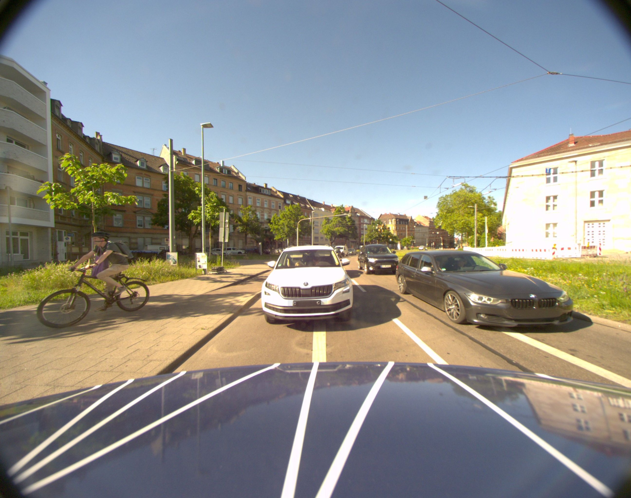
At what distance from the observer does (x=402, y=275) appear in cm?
697

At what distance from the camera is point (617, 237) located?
25093 mm

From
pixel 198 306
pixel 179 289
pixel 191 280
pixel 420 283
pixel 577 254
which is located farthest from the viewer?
pixel 577 254

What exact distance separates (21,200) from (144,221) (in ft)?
59.5

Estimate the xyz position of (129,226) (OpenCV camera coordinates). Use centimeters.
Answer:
(-3209, -433, 3798)

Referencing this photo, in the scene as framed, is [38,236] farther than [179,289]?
Yes

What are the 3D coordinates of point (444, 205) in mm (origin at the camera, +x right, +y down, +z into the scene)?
(33332, -11965, 57584)

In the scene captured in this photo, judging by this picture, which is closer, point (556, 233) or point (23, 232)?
point (23, 232)

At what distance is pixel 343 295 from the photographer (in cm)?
414

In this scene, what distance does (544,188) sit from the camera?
28.7 metres

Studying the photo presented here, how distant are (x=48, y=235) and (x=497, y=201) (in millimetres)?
79797

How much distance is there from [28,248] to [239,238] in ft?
111

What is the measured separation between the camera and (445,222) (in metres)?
55.2

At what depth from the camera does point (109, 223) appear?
36.0 meters

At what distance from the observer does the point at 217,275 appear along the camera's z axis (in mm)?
13055

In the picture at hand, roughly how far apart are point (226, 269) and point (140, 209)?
33.9 m

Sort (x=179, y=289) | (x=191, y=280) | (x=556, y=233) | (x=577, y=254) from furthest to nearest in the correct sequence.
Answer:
(x=556, y=233)
(x=577, y=254)
(x=191, y=280)
(x=179, y=289)

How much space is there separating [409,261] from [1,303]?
1181 centimetres

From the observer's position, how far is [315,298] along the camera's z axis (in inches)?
154

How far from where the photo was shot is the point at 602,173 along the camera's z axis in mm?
25804

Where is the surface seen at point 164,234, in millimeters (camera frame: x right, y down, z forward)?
(-28930, -3162, 42072)

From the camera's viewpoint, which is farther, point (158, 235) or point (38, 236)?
point (158, 235)

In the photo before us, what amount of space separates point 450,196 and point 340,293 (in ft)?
220
